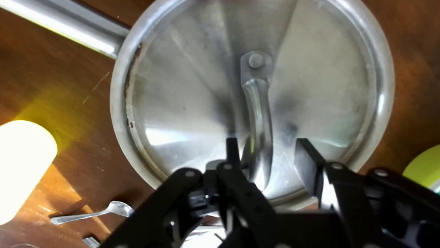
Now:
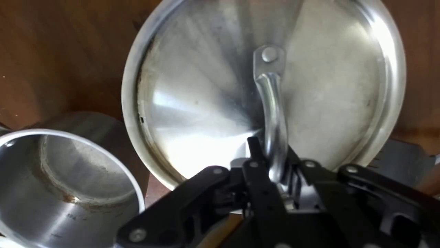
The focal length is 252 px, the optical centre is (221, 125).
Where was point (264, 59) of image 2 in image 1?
moved
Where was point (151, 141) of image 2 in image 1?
moved
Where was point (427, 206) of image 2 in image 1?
on the gripper
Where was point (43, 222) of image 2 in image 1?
hidden
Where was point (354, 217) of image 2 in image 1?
on the gripper
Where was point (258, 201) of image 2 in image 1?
on the gripper
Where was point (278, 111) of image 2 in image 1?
moved
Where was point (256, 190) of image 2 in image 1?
on the gripper
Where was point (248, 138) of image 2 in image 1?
moved
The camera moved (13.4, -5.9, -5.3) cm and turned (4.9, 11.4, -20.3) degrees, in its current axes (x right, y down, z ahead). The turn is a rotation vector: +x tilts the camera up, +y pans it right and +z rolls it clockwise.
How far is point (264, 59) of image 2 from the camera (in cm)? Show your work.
Match in image 1: it moved, so can't triangulate
Estimated depth ≈ 15.6 cm
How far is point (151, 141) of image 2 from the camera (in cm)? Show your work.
Match in image 1: it moved, so can't triangulate
Estimated depth ≈ 17.9 cm
